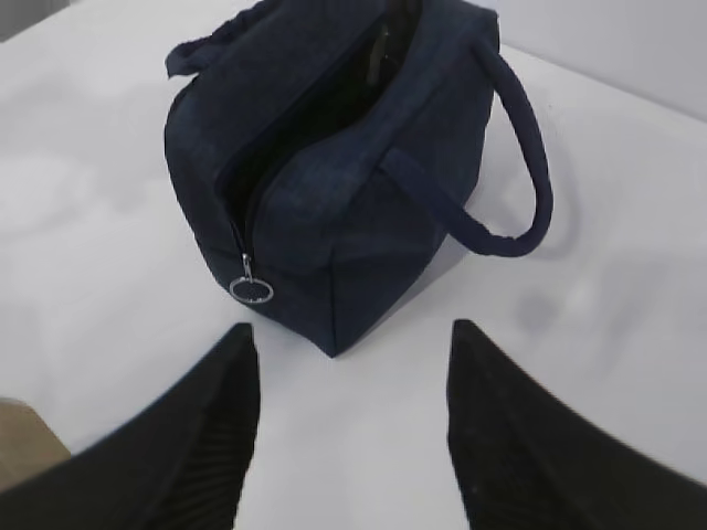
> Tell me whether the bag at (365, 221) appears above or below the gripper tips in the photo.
above
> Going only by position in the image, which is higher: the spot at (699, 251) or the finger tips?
the spot at (699, 251)
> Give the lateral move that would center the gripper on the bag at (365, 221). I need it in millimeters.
11 millimeters to the right
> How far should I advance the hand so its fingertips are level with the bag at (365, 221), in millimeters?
179 millimeters
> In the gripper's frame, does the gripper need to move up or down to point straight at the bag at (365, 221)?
down
